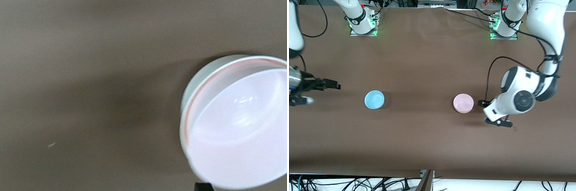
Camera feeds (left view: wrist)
**Question:** What is the distance that the fingertips are from the white bowl at (196, 88)? Answer in m.
**Answer:** Roughly 0.155 metres.

